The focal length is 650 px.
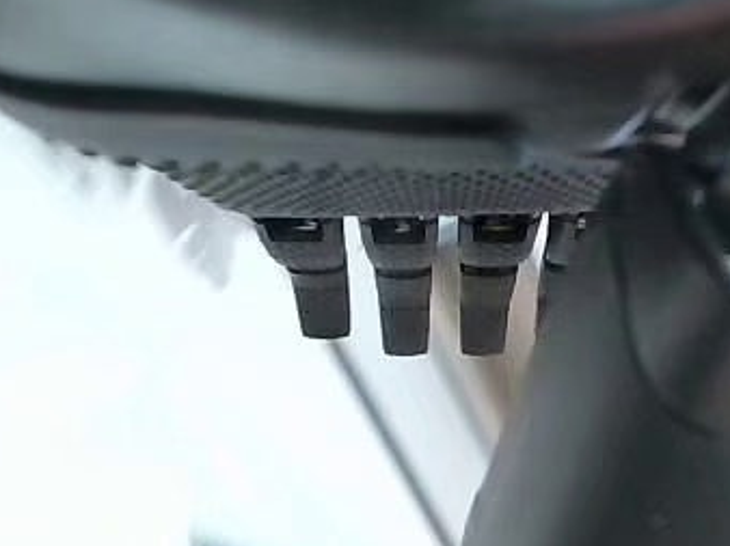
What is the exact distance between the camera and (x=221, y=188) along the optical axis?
8.2 centimetres

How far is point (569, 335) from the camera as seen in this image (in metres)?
0.063

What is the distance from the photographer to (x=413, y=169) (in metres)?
0.069

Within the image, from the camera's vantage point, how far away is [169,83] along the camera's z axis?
0.197ft

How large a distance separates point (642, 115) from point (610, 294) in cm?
1.5

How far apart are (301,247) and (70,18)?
7.6 cm

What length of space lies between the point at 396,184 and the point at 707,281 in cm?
3.7

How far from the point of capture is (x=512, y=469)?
72 millimetres

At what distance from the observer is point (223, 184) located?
0.262 feet

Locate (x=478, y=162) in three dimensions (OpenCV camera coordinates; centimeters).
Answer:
(1.1, -1.1, 6.7)

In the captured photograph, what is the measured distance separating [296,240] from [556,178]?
6.7 centimetres

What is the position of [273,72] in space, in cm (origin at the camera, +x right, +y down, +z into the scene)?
(-0.7, -1.6, 5.8)

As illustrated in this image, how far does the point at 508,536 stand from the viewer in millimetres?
69

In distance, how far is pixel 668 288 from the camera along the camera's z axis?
0.051 meters

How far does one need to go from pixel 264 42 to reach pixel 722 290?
40mm

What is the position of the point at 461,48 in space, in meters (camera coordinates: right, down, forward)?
(0.008, -0.017, 0.053)

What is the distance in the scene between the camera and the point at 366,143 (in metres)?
0.063

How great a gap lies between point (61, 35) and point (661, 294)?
0.052 meters
